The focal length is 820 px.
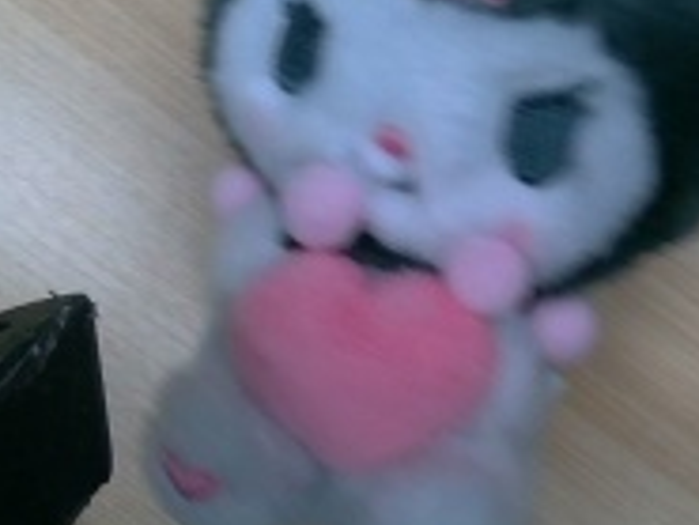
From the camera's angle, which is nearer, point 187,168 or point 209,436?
point 209,436

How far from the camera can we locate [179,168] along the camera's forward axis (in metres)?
0.14

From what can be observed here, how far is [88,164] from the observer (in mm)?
145

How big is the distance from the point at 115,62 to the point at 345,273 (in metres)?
0.07

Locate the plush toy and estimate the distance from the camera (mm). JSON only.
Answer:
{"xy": [421, 220], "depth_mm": 96}

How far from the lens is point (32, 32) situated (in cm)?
14.4

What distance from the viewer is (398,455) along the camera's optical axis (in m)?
0.09

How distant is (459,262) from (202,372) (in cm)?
3.5

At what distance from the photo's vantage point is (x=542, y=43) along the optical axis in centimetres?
8.8

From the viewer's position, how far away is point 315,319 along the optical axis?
0.308 ft

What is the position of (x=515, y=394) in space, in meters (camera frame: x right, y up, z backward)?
(0.021, -0.017, -0.102)

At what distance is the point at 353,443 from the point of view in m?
0.09

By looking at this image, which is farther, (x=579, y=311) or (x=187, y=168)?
(x=187, y=168)

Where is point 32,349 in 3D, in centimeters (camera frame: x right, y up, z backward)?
(-2.9, -0.8, -7.9)

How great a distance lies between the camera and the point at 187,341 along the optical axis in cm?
14.7
